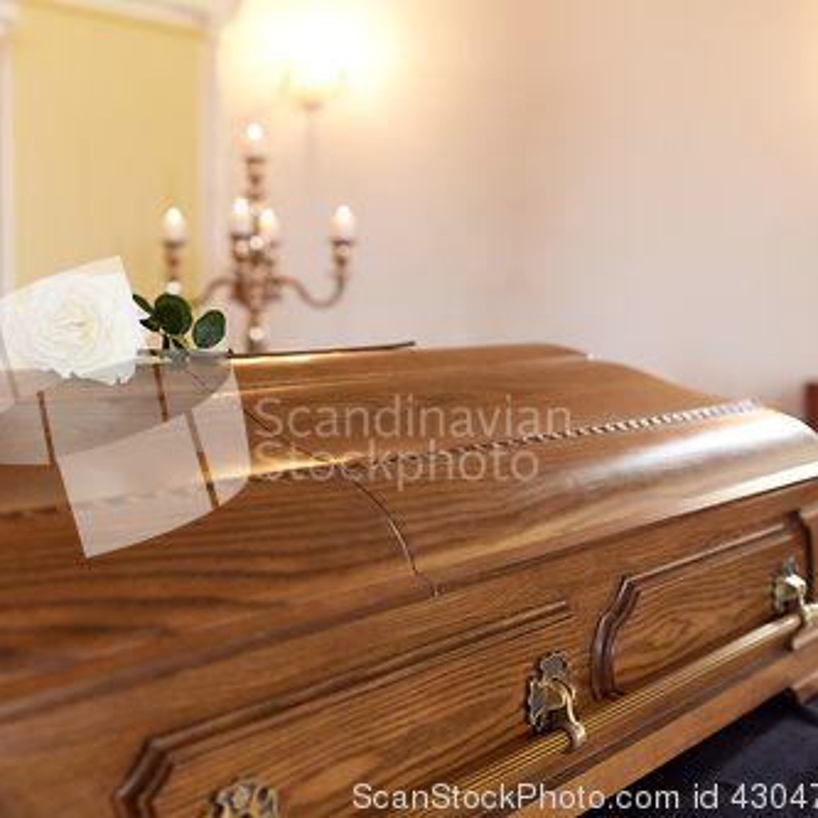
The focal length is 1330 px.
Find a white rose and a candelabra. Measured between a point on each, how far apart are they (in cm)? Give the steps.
White rose: at (77, 325), depth: about 92.9 cm
Candelabra: at (261, 251), depth: about 276.0 cm
Difference across the image: about 30.0 cm
Depth difference = 276.0 - 92.9 = 183.1 cm
Distance = sqrt(difference across the image^2 + depth difference^2) = sqrt(30.0^2 + 183.1^2) = 185.5 cm
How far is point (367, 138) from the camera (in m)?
3.581
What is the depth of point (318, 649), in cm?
80.2
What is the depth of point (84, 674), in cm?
69.4
